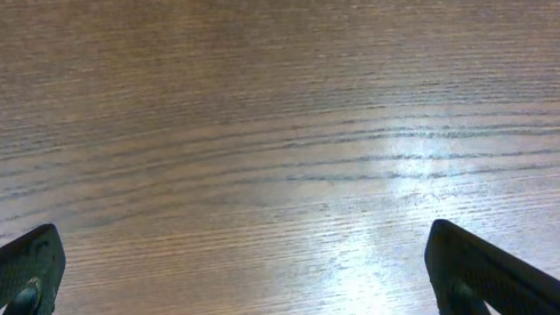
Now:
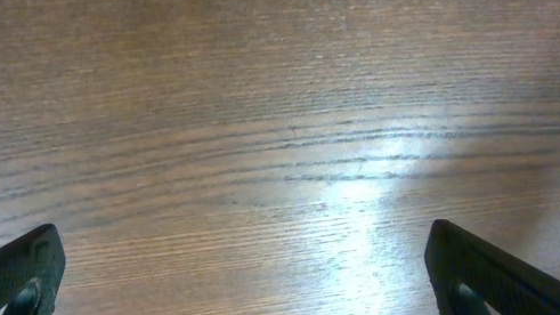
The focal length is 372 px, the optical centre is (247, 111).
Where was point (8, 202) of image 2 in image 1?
[9, 202]
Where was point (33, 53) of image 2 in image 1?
[34, 52]
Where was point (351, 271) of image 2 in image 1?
[353, 271]
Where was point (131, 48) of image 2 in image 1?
[133, 47]
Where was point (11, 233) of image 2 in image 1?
[13, 233]
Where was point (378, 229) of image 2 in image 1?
[379, 229]
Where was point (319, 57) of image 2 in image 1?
[322, 57]
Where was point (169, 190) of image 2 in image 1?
[170, 189]
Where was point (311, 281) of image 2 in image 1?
[313, 281]
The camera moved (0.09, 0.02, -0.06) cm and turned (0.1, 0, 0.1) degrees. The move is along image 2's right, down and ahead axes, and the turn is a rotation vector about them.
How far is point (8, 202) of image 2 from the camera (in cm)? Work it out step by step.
Same point in image 1: (9, 202)
Lens distortion: small
With the camera's turn undone = (9, 202) rotated by (-0.1, 0, -0.1) degrees = (9, 203)
Shift in x = 9 - 8 = 1 px, too small to triangulate
Estimated depth ≈ 14.8 cm
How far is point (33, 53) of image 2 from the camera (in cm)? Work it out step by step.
Same point in image 1: (34, 52)
Lens distortion: small
With the camera's turn undone = (34, 52) rotated by (-0.1, 0, -0.1) degrees = (34, 53)
Shift in x = 34 - 33 = 1 px, too small to triangulate
Estimated depth ≈ 13.4 cm
